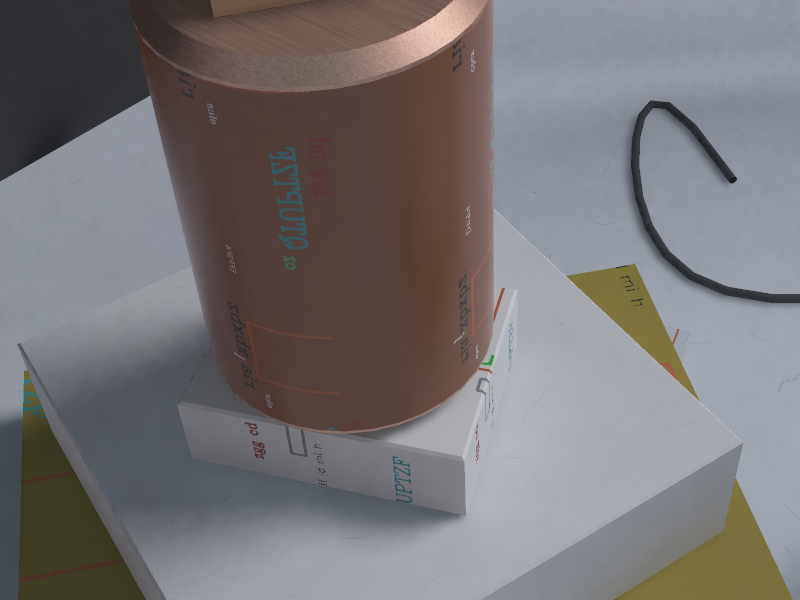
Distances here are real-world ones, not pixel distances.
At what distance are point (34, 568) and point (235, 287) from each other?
138 millimetres

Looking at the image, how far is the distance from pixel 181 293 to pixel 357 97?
0.161 metres

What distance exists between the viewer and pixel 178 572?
31.2 cm

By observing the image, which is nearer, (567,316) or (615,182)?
(567,316)

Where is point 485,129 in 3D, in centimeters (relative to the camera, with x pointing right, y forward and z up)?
(1.8, 26.8, 3.6)

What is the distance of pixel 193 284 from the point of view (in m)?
0.383

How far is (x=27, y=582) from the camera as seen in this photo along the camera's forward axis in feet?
1.187

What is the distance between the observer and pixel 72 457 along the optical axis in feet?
1.213

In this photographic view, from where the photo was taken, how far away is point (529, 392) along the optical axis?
1.135ft

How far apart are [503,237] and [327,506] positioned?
0.111 metres

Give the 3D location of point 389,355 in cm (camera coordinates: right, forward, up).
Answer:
(-0.2, 28.6, -1.3)

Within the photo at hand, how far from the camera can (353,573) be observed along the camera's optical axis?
12.16 inches

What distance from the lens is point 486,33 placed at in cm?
25.2

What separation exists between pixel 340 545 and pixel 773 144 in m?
0.290

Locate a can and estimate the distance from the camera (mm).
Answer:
[333,197], 250 mm

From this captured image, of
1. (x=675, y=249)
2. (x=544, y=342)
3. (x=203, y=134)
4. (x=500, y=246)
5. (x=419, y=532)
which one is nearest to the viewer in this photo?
(x=203, y=134)

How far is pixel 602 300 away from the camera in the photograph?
0.428 m
